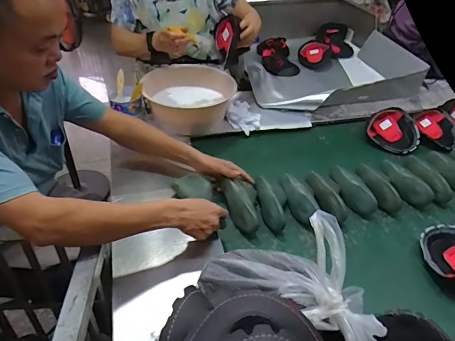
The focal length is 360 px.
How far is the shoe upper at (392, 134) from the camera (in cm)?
123.4
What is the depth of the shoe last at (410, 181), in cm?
104.0
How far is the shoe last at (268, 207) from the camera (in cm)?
95.4
